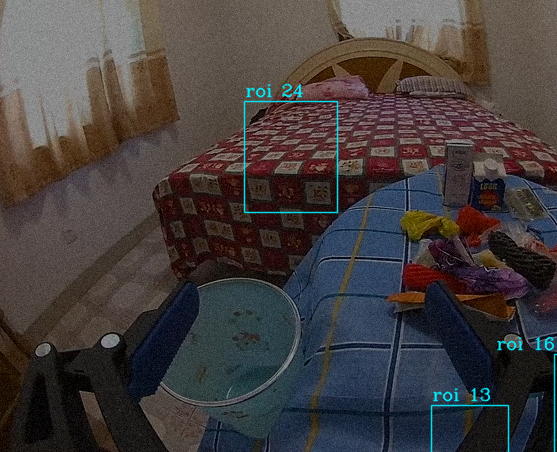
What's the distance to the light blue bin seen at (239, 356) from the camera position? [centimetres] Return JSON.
{"estimate_cm": 50.5}
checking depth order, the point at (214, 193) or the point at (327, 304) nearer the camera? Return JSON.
{"estimate": "point at (327, 304)"}
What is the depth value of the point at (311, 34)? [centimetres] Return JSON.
{"estimate_cm": 224.0}
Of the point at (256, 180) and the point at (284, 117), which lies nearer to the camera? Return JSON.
{"estimate": "point at (256, 180)"}
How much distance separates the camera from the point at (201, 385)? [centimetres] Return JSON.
{"estimate_cm": 42.3}
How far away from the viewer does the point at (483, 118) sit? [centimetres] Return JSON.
{"estimate_cm": 109.3}
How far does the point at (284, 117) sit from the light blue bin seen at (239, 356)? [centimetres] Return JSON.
{"estimate_cm": 157.1}
